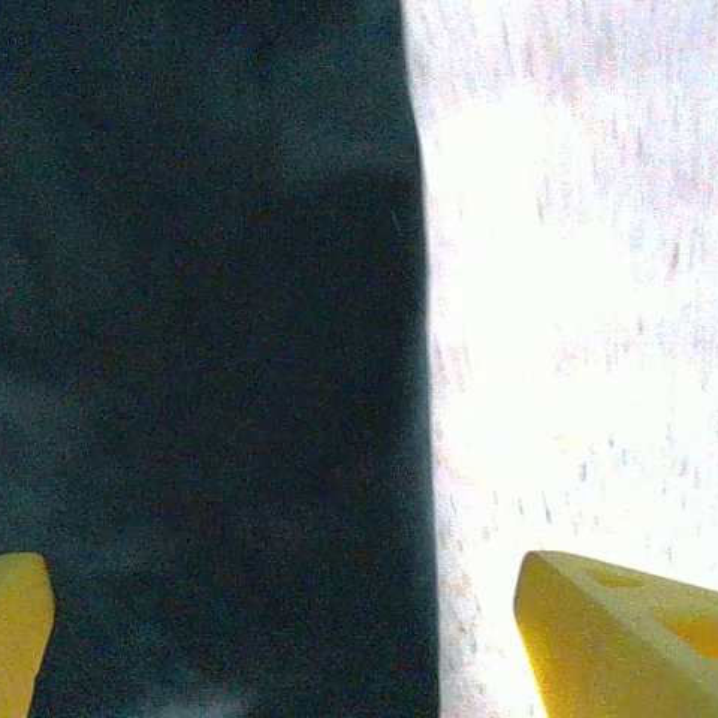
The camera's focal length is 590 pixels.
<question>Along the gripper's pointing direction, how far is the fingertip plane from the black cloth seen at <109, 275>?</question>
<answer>Approx. 11.1 cm</answer>
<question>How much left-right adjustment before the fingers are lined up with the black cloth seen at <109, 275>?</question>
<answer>Left: 5.4 cm</answer>
